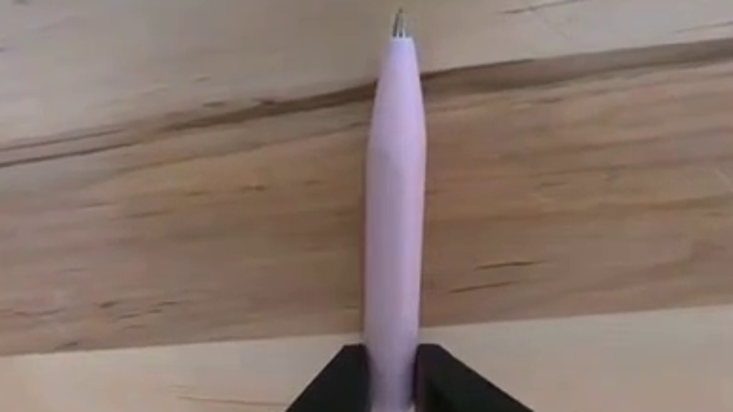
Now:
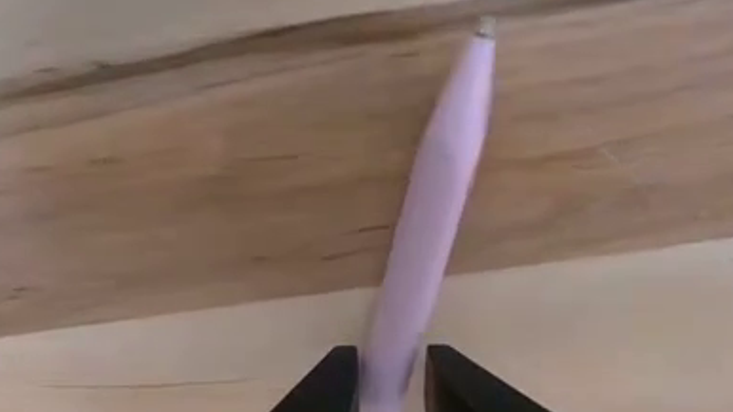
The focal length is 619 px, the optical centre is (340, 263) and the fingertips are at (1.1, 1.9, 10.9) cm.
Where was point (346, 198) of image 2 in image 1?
[478, 234]
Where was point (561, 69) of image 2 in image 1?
[704, 118]
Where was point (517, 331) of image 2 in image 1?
[638, 374]
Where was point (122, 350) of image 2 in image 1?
[249, 367]
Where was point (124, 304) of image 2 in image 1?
[256, 324]
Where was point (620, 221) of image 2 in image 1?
out of view
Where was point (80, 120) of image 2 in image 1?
[237, 151]
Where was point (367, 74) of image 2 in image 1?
[510, 118]
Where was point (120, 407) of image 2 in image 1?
out of view
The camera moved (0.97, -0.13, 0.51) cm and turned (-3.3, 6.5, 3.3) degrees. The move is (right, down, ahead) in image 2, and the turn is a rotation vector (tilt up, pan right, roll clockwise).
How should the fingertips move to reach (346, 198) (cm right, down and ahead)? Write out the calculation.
Same point in image 1: (478, 234)
Lens distortion: small
Corrected for the turn = (478, 234) rotated by (3.3, -6.5, -3.3) degrees = (403, 193)
Parallax in x = 403 − 346 = 57 px
Pixels from centre = 403 − 340 = 63 px
Depth = (focal length × move right − pixels from centre × move ahead) ÷ parallax = (619 × 0.97 − 63 × 0.51) ÷ 57 = (600.43 − 32.13) ÷ 57 = 568.3 ÷ 57 = 10.0 cm
Right of the camera = (x − centre x) × depth ÷ focal length = (346 − 340) × 10.0 ÷ 619 = 0.1 cm
Down from the camera = (y − centre y) × depth ÷ focal length = (198 − 263) × 10.0 ÷ 619 = -1.1 cm
Offset = (right, down, depth) − fingertips = (0.1, -1.1, 10.0) − (1.1, 1.9, 10.9) = (-1.0, -3.0, -0.9) cm
Between the fingers? no
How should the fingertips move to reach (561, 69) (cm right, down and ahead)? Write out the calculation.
Same point in image 1: (704, 118)
Lens distortion: small
Corrected for the turn = (704, 118) rotated by (3.3, -6.5, -3.3) degrees = (610, 71)
Parallax in x = 610 − 561 = 49 px
Pixels from centre = 610 − 340 = 270 px
Depth = (focal length × move right − pixels from centre × move ahead) ÷ parallax = (619 × 0.97 − 270 × 0.51) ÷ 49 = (600.43 − 137.7) ÷ 49 = 462.73 ÷ 49 = 9.4 cm
Right of the camera = (x − centre x) × depth ÷ focal length = (561 − 340) × 9.4 ÷ 619 = 3.4 cm
Down from the camera = (y − centre y) × depth ÷ focal length = (69 − 263) × 9.4 ÷ 619 = -2.9 cm
Offset = (right, down, depth) − fingertips = (3.4, -2.9, 9.4) − (1.1, 1.9, 10.9) = (2.3, -4.8, -1.5) cm
Between the fingers? no
